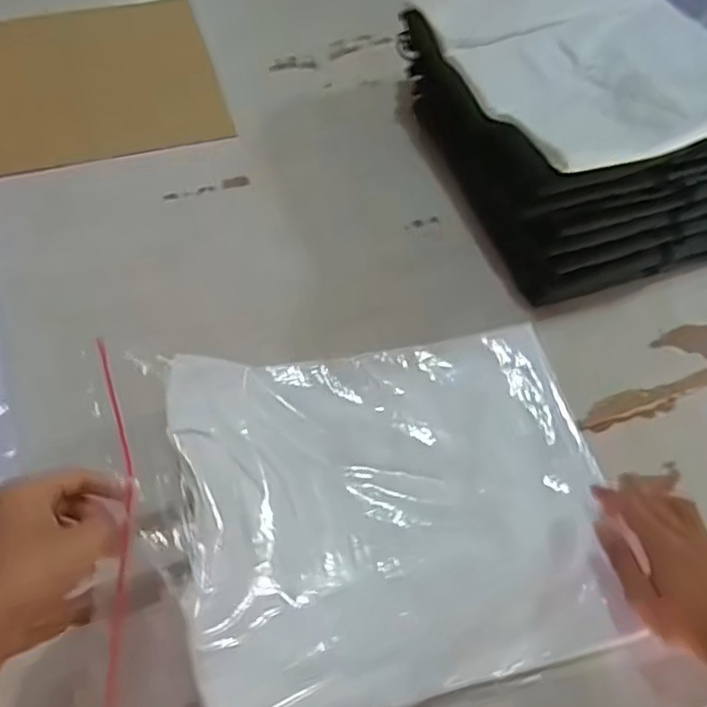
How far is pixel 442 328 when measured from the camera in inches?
23.45

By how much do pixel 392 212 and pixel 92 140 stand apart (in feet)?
1.312

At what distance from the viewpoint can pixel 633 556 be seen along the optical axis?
425mm

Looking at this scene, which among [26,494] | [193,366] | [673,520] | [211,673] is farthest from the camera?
[193,366]

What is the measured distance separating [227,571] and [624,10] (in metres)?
0.645

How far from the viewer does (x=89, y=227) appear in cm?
60.5

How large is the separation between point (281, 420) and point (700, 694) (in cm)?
34.9

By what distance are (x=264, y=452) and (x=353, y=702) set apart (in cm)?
18.2

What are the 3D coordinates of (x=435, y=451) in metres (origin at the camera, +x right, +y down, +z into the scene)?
(0.064, 0.076, 0.504)

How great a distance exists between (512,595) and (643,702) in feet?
0.353

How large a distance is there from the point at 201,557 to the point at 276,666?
3.27 inches

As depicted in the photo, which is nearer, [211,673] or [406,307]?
[211,673]

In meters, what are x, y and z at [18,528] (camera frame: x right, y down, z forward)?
(-0.160, 0.084, 0.317)

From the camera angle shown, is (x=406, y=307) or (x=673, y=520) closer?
(x=673, y=520)

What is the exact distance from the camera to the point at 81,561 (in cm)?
33.8

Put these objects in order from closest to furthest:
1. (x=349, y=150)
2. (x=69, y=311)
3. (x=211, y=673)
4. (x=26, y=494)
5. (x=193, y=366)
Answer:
(x=26, y=494)
(x=211, y=673)
(x=193, y=366)
(x=69, y=311)
(x=349, y=150)

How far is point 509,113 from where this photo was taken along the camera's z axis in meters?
0.589

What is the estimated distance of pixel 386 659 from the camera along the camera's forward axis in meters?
0.422

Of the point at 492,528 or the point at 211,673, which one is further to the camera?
the point at 492,528

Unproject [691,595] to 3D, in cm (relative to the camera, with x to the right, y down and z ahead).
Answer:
(21.2, 15.2, 39.3)

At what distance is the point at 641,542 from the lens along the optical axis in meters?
0.423

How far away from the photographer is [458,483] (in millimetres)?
487

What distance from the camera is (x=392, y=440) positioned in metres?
0.510
